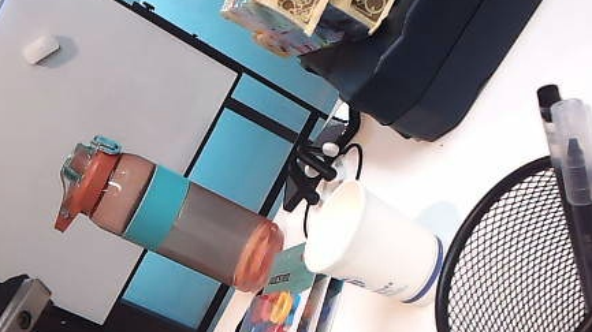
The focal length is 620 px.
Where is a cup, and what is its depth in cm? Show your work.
Location: (361, 242)
Edge pixels: (361, 286), (388, 205)
Size in pixels = sqrt((388 - 361)^2 + (286 - 205)^2) = 85 px
Physical size: about 5.9 cm
Depth = focal length * physical size / size in pixels = 620 * 5.9 / 85 = 43.0 cm
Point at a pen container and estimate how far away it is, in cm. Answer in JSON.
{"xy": [517, 324], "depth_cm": 25.8}
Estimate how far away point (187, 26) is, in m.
2.81
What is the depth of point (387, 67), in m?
0.49
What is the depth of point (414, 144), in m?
0.58
